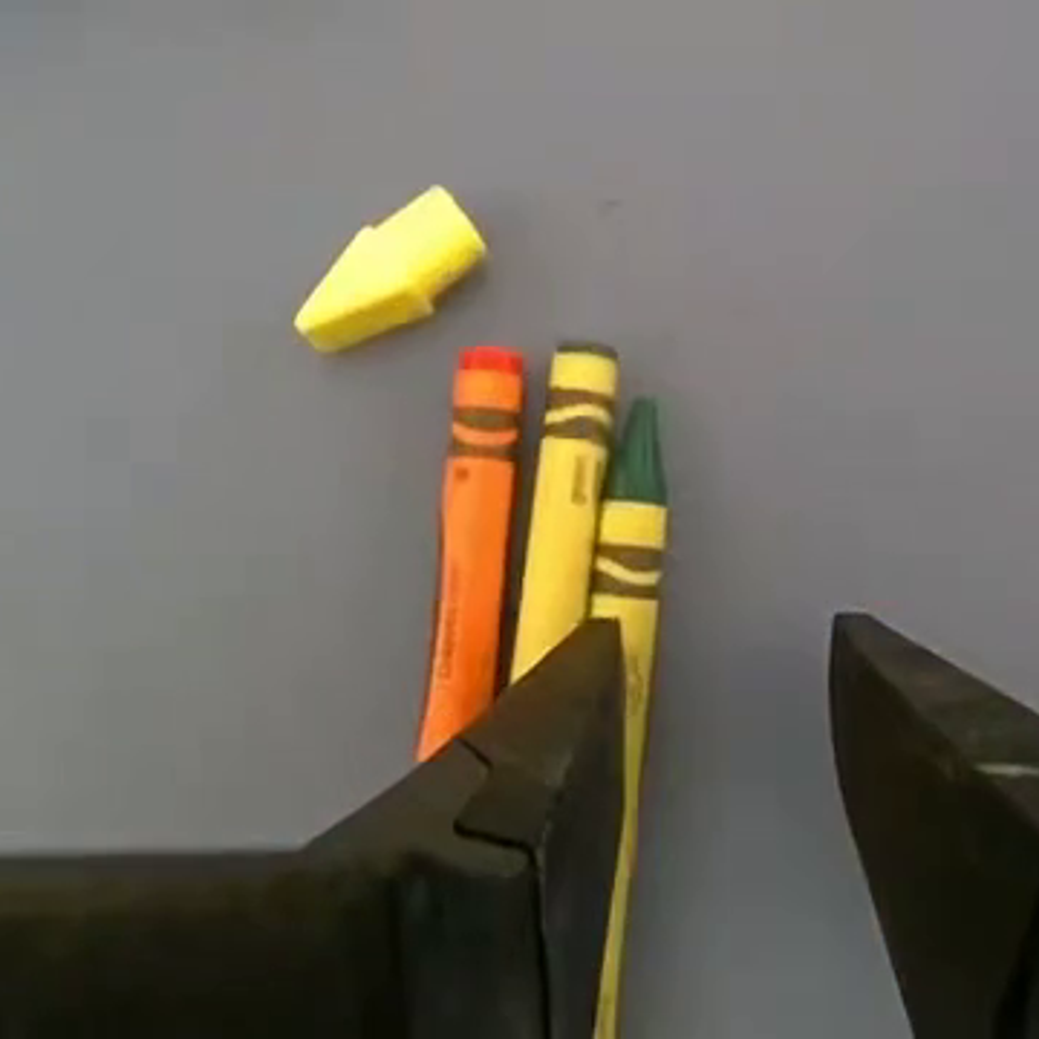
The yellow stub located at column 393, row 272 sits 5 in from the camera.
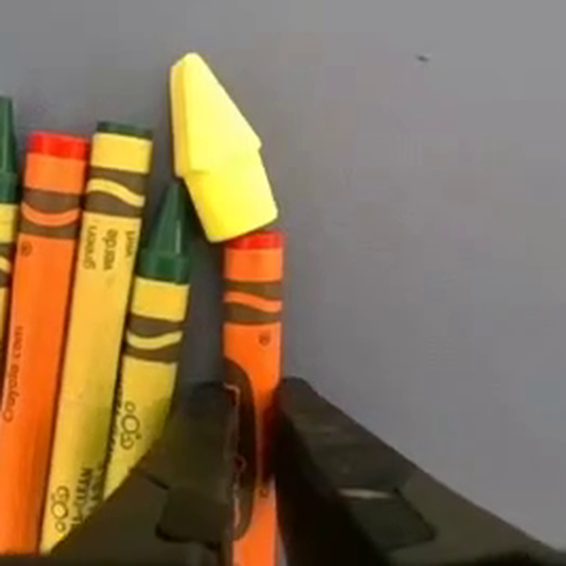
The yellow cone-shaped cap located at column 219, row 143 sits 4 in from the camera.
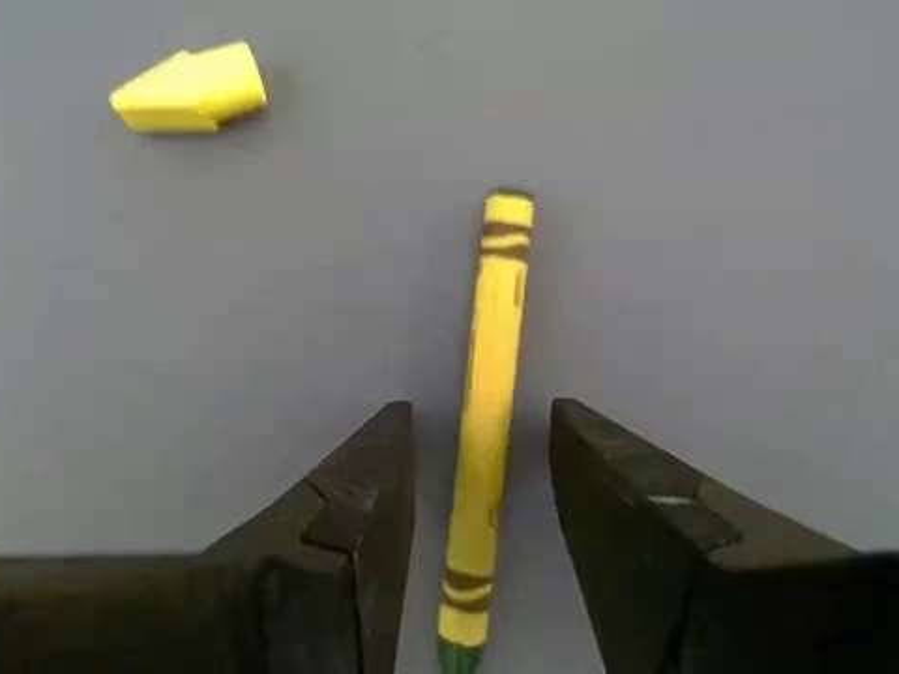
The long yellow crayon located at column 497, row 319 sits 4 in from the camera.
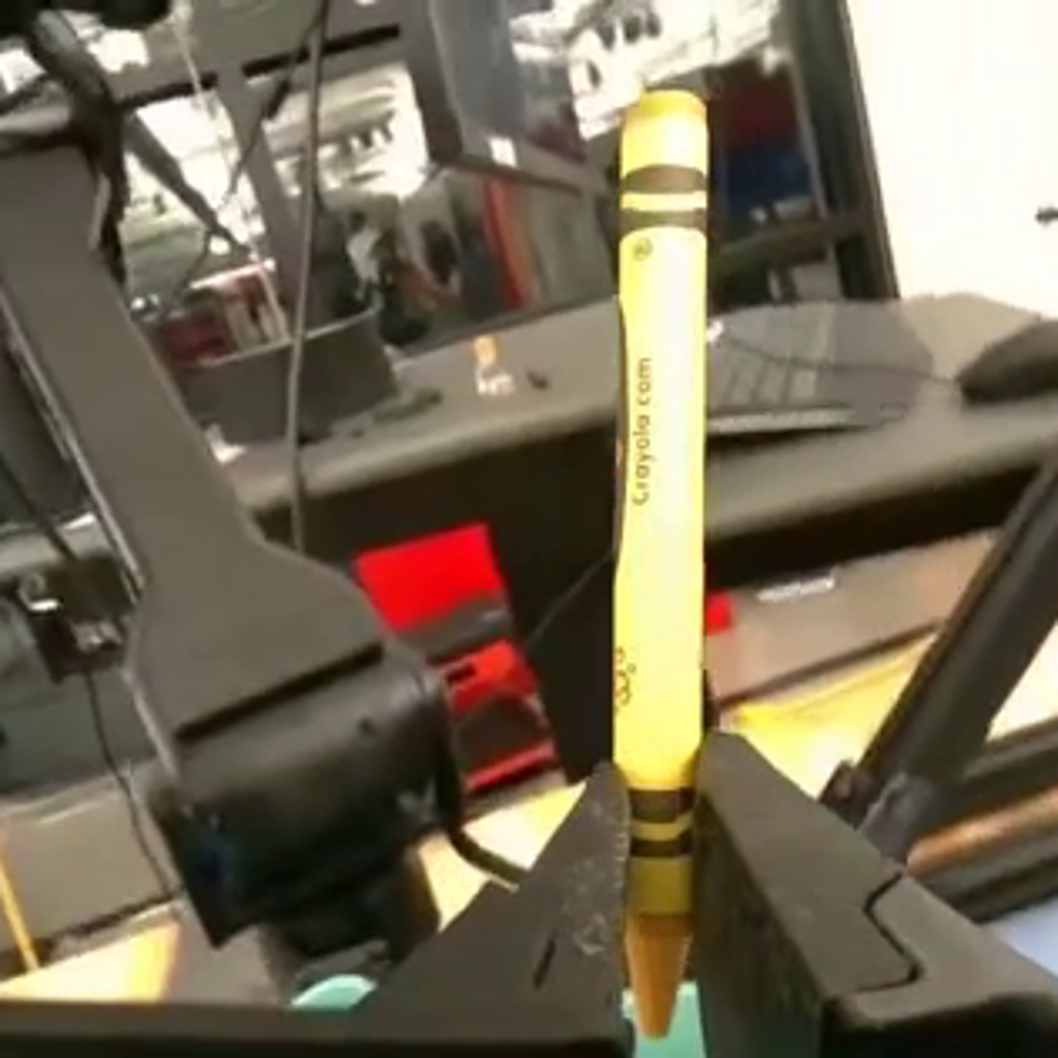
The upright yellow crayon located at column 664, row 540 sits 4 in from the camera.
